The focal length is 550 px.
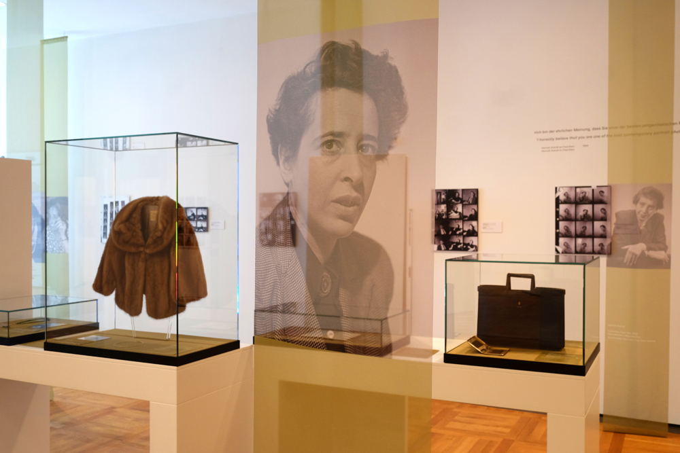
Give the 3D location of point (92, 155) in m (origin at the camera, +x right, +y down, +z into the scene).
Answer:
(-1.06, -0.30, 2.37)

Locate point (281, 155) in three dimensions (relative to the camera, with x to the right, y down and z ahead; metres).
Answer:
(-0.18, -0.22, 1.72)

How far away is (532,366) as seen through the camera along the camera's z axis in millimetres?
2391

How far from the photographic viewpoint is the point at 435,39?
1405 millimetres

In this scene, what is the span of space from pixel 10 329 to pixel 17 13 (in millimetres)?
3857

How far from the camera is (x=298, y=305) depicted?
67.7 inches

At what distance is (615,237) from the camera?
4527 millimetres

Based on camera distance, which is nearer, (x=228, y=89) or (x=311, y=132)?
(x=311, y=132)

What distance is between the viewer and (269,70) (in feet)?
5.73

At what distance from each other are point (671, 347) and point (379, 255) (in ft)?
12.8

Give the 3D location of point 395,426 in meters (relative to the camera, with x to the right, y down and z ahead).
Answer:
(0.15, 0.54, 1.50)

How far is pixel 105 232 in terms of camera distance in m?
2.38

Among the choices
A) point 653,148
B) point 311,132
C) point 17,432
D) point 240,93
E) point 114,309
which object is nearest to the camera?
point 311,132

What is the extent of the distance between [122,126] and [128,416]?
371 cm

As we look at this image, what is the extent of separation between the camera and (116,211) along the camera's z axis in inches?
91.8

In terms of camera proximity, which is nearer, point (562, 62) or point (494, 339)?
point (494, 339)

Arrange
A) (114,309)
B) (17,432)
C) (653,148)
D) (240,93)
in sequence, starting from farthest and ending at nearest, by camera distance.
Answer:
(240,93), (653,148), (17,432), (114,309)

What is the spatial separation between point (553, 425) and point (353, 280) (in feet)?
4.34

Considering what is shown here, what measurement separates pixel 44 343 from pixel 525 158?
3958mm

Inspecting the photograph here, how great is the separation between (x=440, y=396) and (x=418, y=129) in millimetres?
1564

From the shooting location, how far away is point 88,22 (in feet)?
21.0

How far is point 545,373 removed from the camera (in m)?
2.36

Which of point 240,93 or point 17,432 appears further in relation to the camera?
point 240,93
